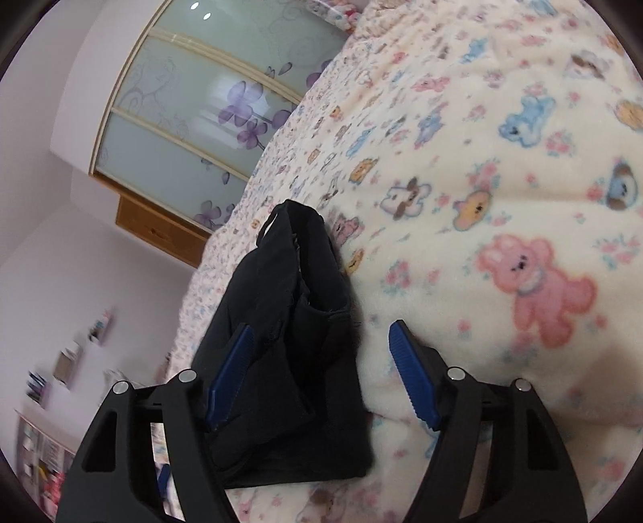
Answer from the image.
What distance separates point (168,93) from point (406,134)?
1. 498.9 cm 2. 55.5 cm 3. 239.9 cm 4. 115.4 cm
3
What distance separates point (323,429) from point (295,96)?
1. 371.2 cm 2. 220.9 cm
2
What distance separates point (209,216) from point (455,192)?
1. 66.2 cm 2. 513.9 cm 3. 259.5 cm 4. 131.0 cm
3
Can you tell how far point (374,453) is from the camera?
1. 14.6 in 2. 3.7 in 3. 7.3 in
2
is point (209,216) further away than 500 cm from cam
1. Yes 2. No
2
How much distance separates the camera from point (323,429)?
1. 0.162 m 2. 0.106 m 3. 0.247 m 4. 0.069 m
2
